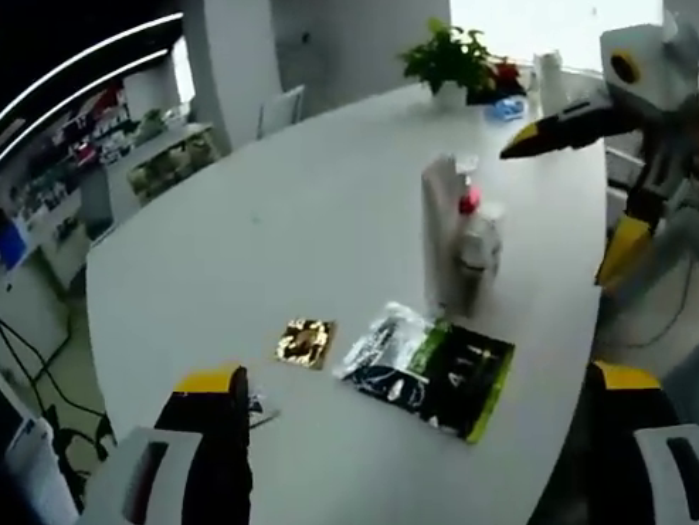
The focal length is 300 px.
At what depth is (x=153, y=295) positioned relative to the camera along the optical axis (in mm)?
466

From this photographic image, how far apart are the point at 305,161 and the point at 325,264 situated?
0.462m

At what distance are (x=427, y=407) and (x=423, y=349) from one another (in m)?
0.065

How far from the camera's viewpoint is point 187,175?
3341 mm

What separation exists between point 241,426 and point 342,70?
3126mm

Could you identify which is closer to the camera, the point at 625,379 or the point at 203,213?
the point at 625,379

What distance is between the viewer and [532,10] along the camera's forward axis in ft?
4.244

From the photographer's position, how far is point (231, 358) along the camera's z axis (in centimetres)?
34.0

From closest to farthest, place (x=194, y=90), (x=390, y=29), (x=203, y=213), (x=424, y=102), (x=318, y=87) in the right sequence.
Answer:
(x=203, y=213) < (x=424, y=102) < (x=390, y=29) < (x=194, y=90) < (x=318, y=87)

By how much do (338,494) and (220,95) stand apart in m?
2.731

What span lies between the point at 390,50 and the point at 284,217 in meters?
2.426

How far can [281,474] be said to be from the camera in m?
0.226

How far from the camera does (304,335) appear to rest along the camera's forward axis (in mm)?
347

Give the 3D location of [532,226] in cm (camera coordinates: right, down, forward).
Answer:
(28.5, -5.5, 40.7)

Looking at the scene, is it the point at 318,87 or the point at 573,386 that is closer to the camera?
the point at 573,386

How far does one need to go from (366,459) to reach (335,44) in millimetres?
3137

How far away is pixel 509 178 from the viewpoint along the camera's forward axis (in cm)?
53.4

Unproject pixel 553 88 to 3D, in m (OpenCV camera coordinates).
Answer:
(0.649, -0.576, 0.697)

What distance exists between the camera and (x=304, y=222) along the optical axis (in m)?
0.539

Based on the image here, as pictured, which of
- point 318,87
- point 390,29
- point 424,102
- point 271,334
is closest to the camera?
point 271,334

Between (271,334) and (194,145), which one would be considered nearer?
(271,334)

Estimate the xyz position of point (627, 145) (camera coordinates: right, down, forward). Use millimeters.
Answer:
(1981, -842, 1353)

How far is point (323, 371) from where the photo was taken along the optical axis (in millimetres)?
306
